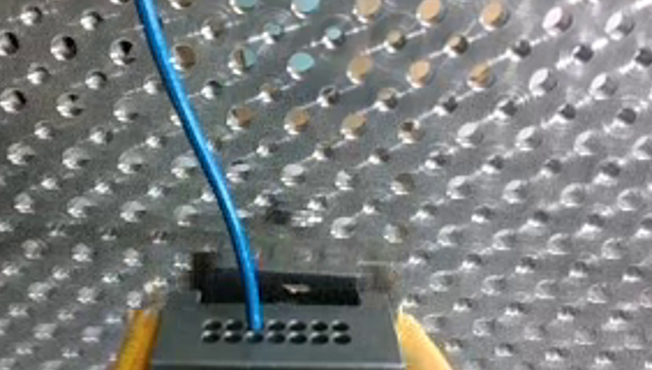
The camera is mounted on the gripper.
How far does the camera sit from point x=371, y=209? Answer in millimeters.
Approx. 261 millimeters
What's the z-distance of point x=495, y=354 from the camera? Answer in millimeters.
Approx. 289 millimeters
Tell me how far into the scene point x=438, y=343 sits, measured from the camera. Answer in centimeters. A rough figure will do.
Approx. 29 centimeters
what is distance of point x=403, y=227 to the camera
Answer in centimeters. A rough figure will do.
Approx. 26 centimeters
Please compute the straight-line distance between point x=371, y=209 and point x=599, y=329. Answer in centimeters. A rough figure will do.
Approx. 11 centimeters
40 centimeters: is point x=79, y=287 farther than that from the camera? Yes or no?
No
